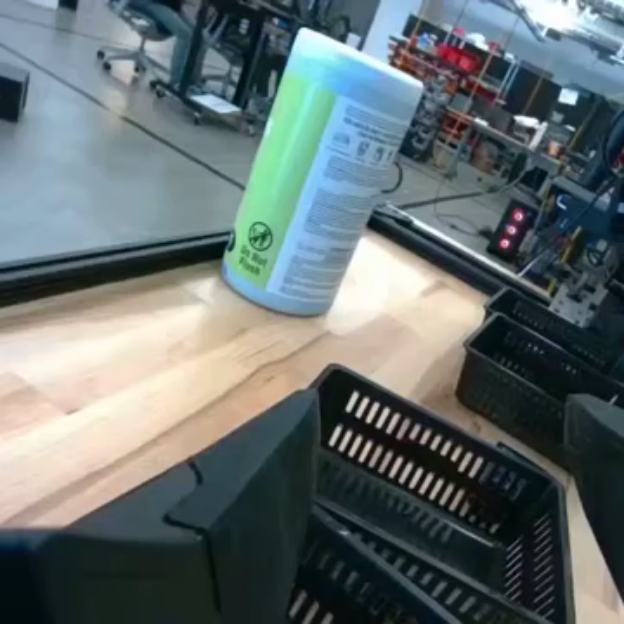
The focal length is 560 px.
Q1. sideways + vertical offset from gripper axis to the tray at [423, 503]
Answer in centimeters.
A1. 0.8 centimetres right, then 16.8 centimetres down

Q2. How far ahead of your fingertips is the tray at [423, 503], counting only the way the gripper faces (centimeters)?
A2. 18.6 centimetres

